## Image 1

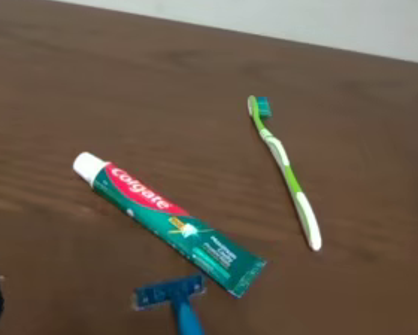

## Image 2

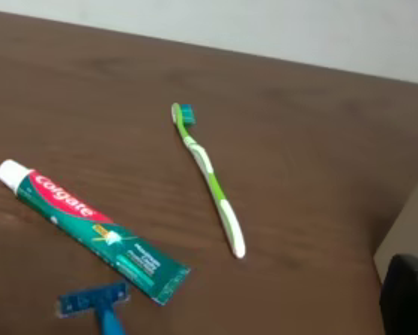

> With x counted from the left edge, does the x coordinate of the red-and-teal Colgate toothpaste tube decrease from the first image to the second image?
Yes.
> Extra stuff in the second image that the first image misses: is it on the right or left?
Right.
